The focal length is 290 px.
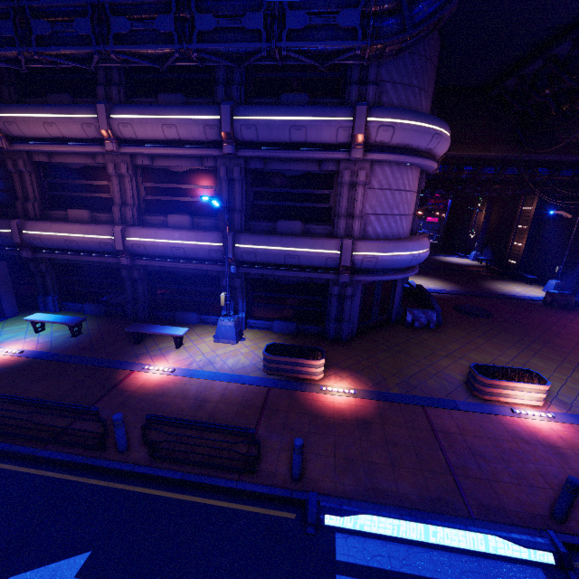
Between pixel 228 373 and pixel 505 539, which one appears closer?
pixel 505 539

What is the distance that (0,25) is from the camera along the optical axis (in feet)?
28.0

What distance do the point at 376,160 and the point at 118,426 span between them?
467 inches

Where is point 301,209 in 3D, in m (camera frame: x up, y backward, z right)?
(3.45, -12.48, 0.53)

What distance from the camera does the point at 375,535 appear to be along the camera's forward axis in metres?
5.77

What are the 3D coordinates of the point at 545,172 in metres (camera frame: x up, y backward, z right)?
(8.32, -20.55, 18.14)

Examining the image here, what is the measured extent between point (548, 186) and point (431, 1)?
21.0m

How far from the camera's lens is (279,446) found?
755 centimetres

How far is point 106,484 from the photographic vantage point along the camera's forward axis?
259 inches

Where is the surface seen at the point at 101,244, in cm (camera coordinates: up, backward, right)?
(199, -1284, -832)

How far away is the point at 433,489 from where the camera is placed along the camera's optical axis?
21.6 ft

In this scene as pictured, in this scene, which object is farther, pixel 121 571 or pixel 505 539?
pixel 505 539

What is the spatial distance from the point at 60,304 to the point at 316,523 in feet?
52.9

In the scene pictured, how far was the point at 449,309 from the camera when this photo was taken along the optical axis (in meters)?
18.0

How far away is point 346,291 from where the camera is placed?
41.5 ft

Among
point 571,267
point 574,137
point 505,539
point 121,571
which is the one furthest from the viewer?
point 571,267

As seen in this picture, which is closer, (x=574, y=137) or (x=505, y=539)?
(x=505, y=539)

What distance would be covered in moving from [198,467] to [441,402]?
7.61m

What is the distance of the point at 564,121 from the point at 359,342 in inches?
641

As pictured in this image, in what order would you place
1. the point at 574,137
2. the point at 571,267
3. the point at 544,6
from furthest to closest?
the point at 571,267, the point at 574,137, the point at 544,6

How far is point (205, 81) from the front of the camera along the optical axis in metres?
11.5

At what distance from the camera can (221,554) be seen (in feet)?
17.7

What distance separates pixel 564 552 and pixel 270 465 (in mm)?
5893
